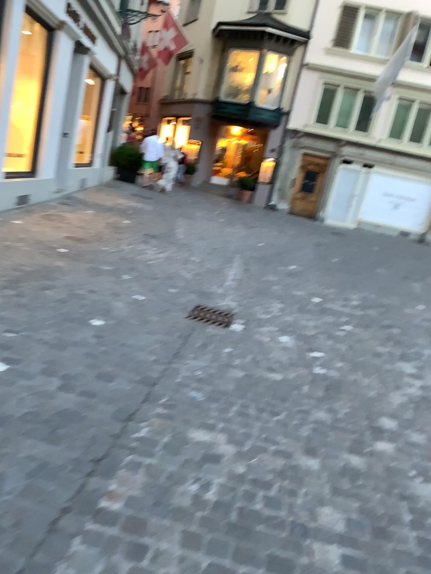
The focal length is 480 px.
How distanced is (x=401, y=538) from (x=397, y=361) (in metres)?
2.08

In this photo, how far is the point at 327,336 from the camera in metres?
4.15

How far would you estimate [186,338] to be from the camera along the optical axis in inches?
136

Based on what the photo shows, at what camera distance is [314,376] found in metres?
3.23

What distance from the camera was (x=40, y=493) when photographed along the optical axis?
1.70m

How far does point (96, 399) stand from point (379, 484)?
1.39 metres

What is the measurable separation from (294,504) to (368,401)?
1.24 meters

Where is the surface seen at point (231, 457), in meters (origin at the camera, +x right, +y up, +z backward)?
(0.07, -0.80, -2.15)

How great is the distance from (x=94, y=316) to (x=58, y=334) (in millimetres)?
455

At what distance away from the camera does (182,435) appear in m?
2.26

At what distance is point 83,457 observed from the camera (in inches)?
76.5

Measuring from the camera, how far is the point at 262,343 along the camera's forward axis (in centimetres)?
370

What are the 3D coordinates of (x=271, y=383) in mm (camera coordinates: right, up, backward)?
(358, -648, -2996)

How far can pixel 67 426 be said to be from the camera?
2.12 meters

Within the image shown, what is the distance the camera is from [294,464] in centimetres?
218

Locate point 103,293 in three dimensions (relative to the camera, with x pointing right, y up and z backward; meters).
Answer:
(-0.92, -0.11, -3.94)

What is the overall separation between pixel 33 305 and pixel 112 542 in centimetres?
213

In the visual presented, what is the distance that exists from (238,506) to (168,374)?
112 centimetres
